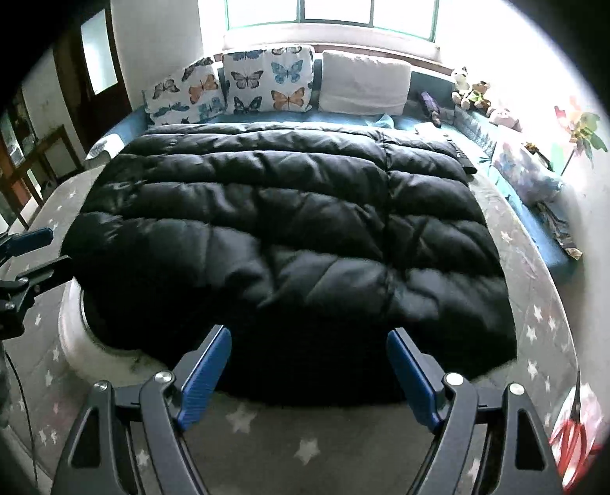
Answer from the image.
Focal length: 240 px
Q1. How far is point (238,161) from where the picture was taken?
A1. approx. 160 millimeters

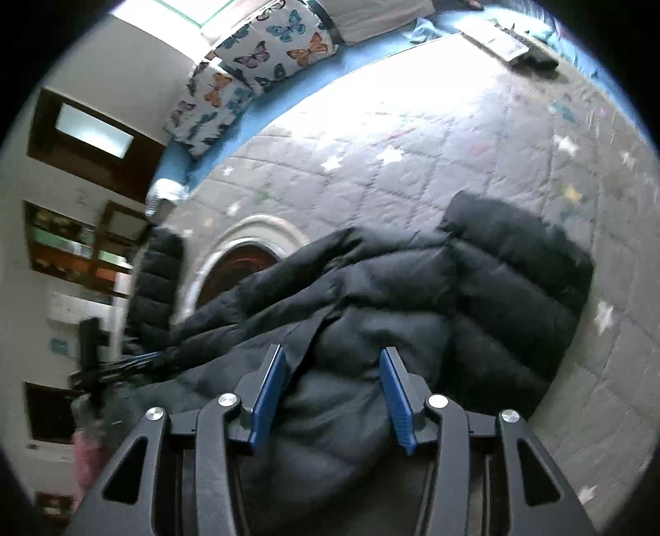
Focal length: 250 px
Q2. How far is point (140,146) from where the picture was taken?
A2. approx. 1551 millimeters

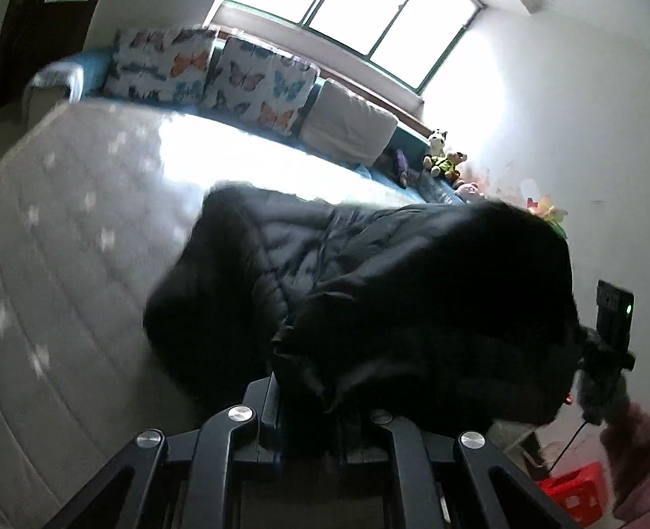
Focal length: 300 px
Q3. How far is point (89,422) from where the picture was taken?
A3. approx. 168 millimeters

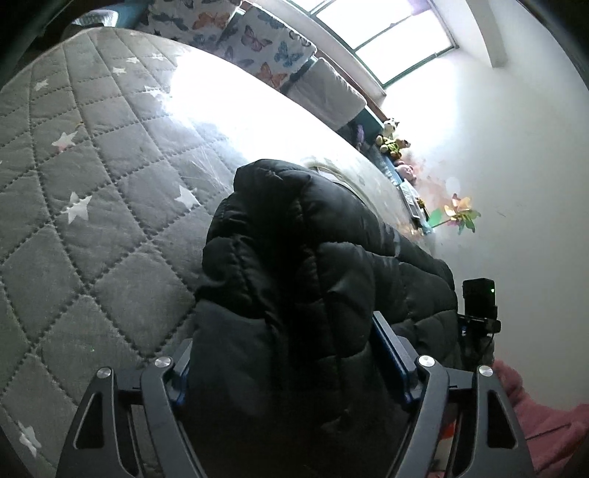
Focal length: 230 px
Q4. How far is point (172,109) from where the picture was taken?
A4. approx. 187 millimeters

